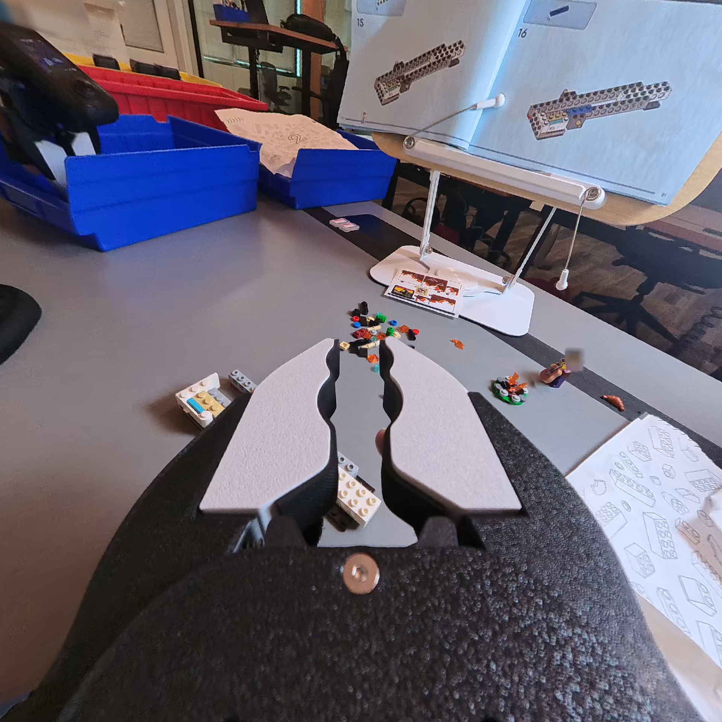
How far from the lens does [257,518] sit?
62mm

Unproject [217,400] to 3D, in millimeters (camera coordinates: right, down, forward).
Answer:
(-103, 28, 219)

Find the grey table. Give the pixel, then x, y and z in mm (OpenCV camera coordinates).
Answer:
[156,312], at (-205, -48, 304)

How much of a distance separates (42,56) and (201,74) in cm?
468.8

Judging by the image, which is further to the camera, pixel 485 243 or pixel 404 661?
pixel 485 243

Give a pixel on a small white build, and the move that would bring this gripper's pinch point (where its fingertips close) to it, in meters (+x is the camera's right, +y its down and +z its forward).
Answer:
(201, 400), offset (-0.112, 0.036, 0.069)

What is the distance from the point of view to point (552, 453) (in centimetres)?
25.3

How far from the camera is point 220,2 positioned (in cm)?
276.5

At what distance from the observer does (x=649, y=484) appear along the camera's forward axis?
0.24 m

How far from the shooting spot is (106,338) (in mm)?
268

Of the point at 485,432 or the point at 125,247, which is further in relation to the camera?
the point at 125,247

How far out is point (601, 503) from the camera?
0.700 feet

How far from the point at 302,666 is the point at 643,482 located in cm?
30.3

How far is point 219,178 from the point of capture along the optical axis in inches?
17.70

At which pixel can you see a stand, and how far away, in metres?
[469,289], 0.431 metres

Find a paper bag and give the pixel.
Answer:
[285,137]

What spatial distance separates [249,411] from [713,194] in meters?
2.57

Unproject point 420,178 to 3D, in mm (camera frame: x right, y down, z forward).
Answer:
(357, -1088, 1804)

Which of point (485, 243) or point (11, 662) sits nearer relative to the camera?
point (11, 662)

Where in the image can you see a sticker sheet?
[423,291]

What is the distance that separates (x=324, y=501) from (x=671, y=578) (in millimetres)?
254

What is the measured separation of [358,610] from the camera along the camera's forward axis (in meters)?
0.04

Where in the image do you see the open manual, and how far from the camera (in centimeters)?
(547, 78), 27.7 centimeters
